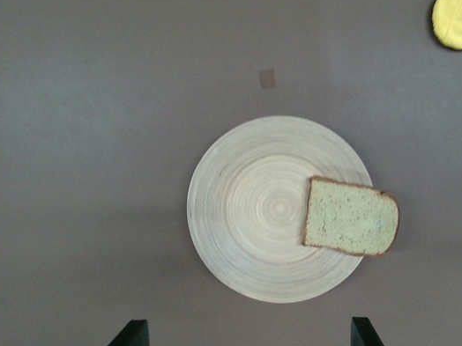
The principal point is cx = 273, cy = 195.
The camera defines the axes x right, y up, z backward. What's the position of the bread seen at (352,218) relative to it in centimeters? [12.2, -3.6, -53.0]
